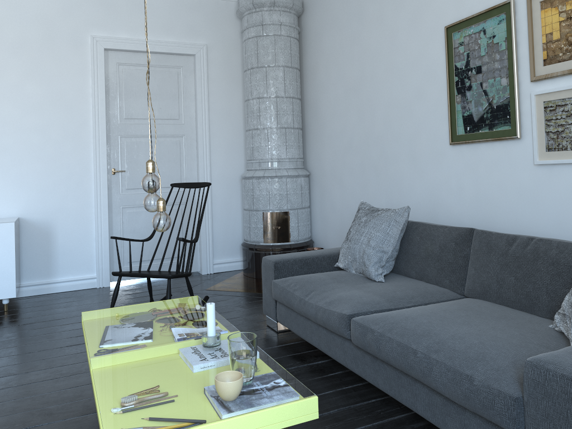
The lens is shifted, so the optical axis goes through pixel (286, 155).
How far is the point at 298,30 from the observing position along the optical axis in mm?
5245

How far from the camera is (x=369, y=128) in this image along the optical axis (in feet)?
13.9

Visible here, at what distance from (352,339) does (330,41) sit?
3.15 metres

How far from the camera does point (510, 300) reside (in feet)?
7.89

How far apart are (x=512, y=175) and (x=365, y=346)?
1.41m

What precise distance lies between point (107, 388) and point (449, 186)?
7.28 metres

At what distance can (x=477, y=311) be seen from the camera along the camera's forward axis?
91.5 inches

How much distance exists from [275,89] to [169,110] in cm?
117

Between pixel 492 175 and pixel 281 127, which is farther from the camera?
pixel 281 127

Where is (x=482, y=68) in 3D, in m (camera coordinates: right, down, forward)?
(1.24, -0.55, 3.11)

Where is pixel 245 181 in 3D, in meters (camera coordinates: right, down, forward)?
(-0.42, 0.27, 5.09)

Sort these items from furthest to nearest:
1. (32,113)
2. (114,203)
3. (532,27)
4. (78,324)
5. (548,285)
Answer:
(114,203) → (32,113) → (78,324) → (532,27) → (548,285)

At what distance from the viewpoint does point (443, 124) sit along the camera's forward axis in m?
3.43

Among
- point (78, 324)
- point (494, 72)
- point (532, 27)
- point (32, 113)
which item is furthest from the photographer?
point (32, 113)

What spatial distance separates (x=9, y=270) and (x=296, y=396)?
773 cm

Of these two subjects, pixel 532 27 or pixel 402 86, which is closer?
pixel 532 27

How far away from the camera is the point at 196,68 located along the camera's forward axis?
5.27m

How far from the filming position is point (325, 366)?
8.88 feet

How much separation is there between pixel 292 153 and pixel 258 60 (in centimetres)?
102

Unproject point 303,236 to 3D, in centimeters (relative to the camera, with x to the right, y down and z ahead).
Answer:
(17, 82, 502)

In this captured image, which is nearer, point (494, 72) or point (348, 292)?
point (348, 292)

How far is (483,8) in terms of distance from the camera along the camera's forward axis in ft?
10.1

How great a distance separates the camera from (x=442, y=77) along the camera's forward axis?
11.2ft
